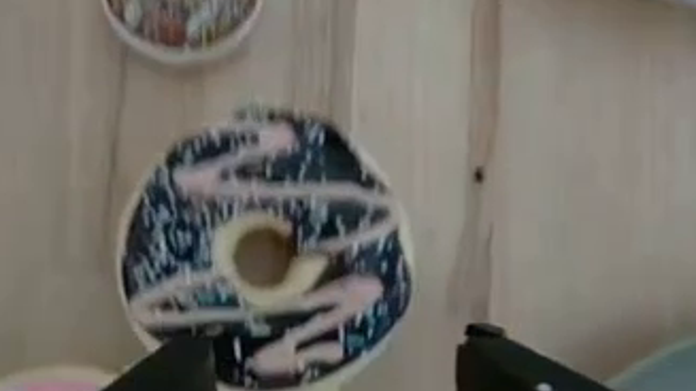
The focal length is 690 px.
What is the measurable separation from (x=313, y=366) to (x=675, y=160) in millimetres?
135

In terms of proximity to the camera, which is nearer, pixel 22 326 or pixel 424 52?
pixel 22 326

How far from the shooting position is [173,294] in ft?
0.563

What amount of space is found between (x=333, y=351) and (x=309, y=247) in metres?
0.028

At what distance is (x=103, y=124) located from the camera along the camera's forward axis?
0.200 m

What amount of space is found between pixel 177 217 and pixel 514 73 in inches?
4.53

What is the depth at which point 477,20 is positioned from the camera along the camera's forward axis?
22.3 cm

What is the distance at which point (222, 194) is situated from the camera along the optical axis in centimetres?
17.8

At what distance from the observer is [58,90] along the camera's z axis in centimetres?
19.8

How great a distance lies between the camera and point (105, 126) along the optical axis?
0.200m

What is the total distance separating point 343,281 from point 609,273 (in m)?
0.091

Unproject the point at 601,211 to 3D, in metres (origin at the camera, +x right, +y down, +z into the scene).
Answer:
(0.077, 0.005, 0.223)

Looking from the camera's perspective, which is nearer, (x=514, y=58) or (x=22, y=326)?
(x=22, y=326)

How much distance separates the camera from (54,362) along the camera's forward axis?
18.9 centimetres

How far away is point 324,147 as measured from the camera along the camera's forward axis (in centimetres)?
18.3

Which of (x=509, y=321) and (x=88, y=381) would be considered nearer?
(x=88, y=381)

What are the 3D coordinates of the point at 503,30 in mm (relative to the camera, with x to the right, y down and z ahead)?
(47, -51, 224)

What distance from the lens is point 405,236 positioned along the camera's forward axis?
7.32 inches

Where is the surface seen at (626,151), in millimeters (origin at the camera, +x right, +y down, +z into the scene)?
(86, -13, 226)

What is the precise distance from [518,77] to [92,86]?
13.1 centimetres

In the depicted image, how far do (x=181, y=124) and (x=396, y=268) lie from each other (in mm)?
77
